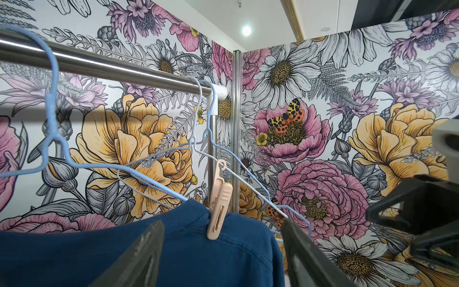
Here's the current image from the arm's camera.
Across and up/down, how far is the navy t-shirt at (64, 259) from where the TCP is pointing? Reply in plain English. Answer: To line the gripper up with the navy t-shirt, it should move 5.4 inches left and 2.4 inches down.
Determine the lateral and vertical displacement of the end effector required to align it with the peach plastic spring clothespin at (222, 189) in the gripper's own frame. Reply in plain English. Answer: The in-plane displacement from the gripper axis to the peach plastic spring clothespin at (222, 189) amounts to 0.1 inches left and 1.2 inches down.
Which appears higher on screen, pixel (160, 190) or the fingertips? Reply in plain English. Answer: Pixel (160, 190) is higher in the shot.
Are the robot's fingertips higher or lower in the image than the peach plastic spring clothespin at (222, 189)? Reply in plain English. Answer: In the image, the robot's fingertips appear lower than the peach plastic spring clothespin at (222, 189).
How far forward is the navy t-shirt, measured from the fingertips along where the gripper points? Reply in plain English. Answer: Ignoring sideways offset, the navy t-shirt is ahead of the fingertips along the tool axis by 0.7 inches.
